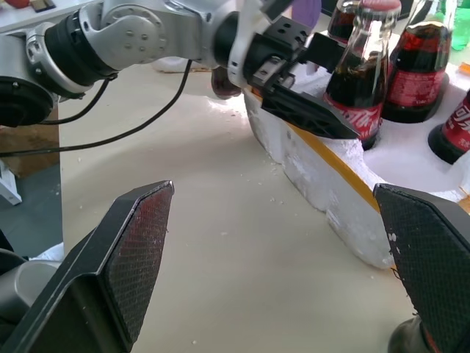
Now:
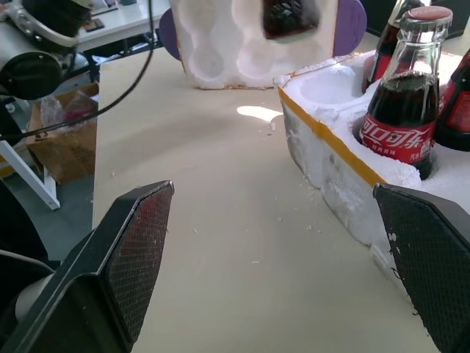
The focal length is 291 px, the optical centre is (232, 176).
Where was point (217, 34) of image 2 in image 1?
hidden
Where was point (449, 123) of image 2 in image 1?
[389, 98]
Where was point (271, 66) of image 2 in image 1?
hidden
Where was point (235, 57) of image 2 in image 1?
hidden
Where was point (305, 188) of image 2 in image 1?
[268, 164]
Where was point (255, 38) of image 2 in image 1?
hidden
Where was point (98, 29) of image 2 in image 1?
[49, 9]
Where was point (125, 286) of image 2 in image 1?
on the gripper
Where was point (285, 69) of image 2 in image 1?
hidden
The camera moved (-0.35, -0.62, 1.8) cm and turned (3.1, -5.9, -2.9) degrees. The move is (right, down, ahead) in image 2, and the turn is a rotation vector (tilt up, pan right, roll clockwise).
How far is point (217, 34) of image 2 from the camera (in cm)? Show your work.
Same point in image 1: hidden, so can't triangulate
Depth by eye ≈ 46.0 cm
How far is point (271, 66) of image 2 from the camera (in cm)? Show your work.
Same point in image 1: hidden, so can't triangulate
Depth by eye ≈ 49.5 cm
